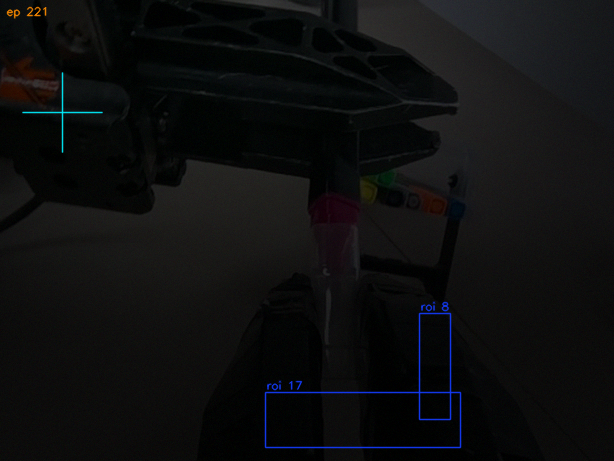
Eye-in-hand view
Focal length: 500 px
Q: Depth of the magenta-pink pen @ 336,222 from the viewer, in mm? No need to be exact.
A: I'd estimate 105 mm.
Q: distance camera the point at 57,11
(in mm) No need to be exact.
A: Approximately 87 mm.
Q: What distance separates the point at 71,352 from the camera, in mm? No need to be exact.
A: Looks like 229 mm.
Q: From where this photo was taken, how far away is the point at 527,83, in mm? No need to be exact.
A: I'd say 643 mm.
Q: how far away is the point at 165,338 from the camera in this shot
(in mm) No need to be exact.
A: Its depth is about 248 mm.
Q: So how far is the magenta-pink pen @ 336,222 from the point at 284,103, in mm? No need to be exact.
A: It comes to 29 mm.
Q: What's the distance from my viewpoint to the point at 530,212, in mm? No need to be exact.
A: Somewhere near 418 mm.
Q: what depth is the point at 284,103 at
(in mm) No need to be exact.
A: Its depth is about 110 mm.
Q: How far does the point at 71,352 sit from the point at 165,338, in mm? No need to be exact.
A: approx 45 mm
